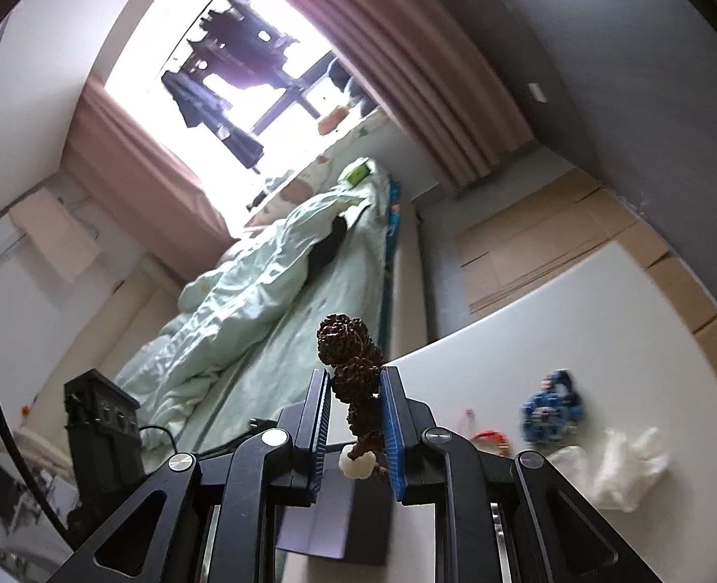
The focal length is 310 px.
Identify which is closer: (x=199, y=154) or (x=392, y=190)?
(x=392, y=190)

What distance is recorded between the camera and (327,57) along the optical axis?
196.2 cm

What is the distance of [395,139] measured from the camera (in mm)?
1505

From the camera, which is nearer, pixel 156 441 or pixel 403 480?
pixel 403 480

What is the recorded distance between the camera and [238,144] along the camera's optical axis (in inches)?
76.18

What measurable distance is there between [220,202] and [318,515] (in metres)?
2.07

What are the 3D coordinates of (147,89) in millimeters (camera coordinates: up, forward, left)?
(1714, 1737, 1749)

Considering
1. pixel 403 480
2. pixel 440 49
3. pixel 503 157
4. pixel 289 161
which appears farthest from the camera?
pixel 289 161

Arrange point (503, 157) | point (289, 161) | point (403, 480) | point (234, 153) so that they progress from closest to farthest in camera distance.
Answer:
point (403, 480) < point (503, 157) < point (234, 153) < point (289, 161)

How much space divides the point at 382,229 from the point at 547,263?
556 mm

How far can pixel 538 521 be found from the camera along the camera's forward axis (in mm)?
45

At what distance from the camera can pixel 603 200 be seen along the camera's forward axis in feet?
2.64

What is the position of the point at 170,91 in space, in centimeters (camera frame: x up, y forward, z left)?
(148.6, 161.7, 136.3)

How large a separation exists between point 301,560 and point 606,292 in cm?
40.7

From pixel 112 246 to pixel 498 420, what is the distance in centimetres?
282.7

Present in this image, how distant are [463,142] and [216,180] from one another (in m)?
1.80

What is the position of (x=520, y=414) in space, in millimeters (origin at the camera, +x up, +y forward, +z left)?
(-102, 220, -136)

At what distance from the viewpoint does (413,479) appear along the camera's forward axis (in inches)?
2.67

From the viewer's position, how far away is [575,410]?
17.6cm

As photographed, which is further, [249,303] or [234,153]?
[234,153]

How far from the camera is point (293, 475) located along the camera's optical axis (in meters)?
0.07

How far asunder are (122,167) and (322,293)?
2.00 m

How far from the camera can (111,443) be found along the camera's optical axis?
142 mm
